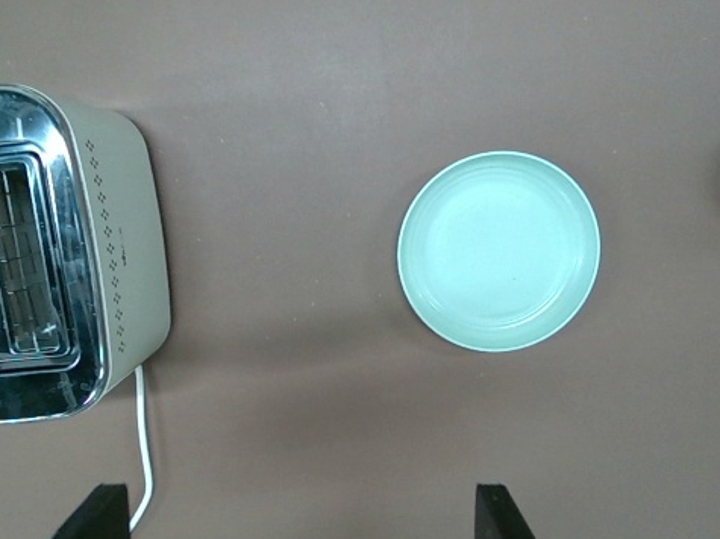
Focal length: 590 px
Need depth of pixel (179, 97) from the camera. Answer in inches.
22.7

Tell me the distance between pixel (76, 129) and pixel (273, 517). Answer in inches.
17.8

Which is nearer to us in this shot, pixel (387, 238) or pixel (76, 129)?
pixel (76, 129)

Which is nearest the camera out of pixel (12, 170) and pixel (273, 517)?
pixel (12, 170)

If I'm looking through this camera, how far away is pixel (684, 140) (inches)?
23.3

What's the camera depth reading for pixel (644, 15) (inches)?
22.6

